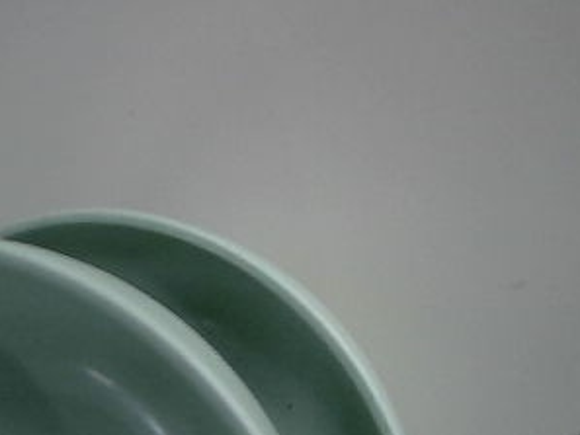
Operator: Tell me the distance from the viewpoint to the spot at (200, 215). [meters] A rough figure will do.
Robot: About 0.24 m
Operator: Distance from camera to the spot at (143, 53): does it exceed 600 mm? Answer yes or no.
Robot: No
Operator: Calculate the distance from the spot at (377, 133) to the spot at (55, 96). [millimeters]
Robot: About 92 mm
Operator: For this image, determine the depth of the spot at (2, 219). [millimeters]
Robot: About 255 mm
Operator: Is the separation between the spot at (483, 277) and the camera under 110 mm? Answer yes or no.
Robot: No
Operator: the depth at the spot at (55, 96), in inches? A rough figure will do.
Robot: About 10 in
